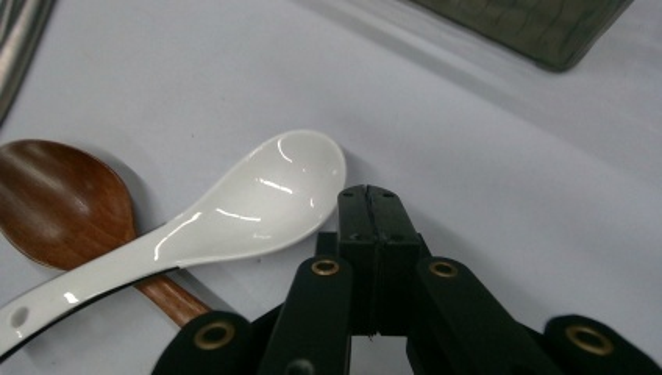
Prompt: depth of pixel (625, 142)
In millimeters, please.
Response: approx. 131 millimeters

Prompt: How far does the camera sit from pixel (136, 221) (millimeters)?
Response: approx. 135 millimeters

Prompt: Can you tell how far pixel (63, 63) is from the camera (millimeters)?
Response: approx. 173 millimeters

Prompt: Let me know the depth of pixel (316, 296). In millimeters, please.
Response: approx. 61 millimeters

Prompt: Tell me how far into the scene pixel (252, 53) sits, measured from the camera. In millimeters, please.
Response: approx. 165 millimeters

